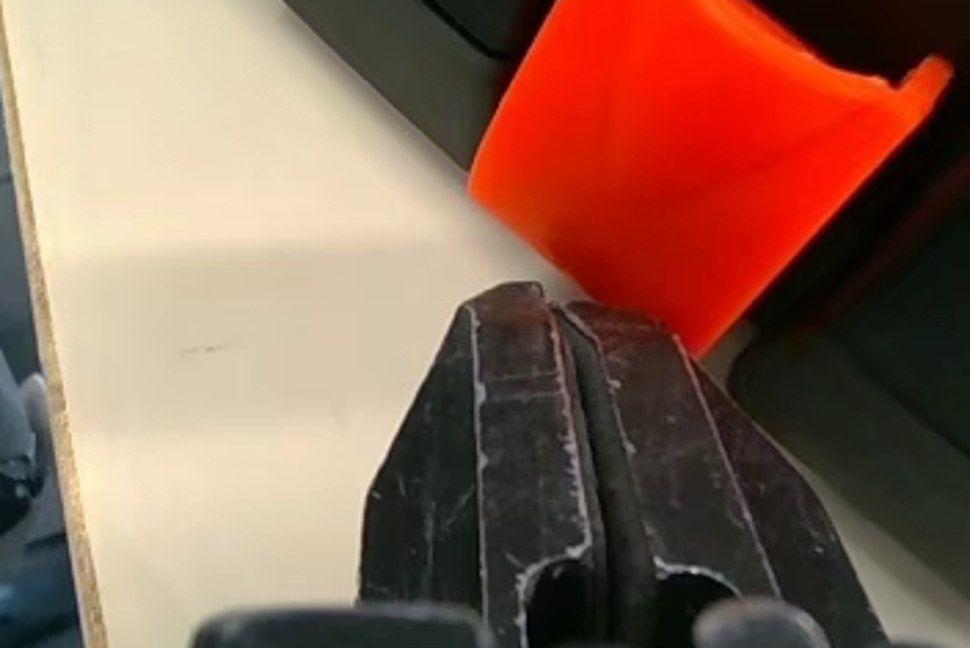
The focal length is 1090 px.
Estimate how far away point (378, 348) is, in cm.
12.0
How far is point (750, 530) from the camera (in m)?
0.06
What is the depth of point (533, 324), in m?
0.08
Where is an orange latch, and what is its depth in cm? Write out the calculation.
Location: (673, 147)
Edges: (552, 12), (825, 223)
Apparent span = √((825 - 552)² + (223 - 12)²) = 345 px
Actual span ≈ 2.5 cm
Depth = focal length · actual span / apparent span = 1090 · 2.5 / 345 = 7.9 cm
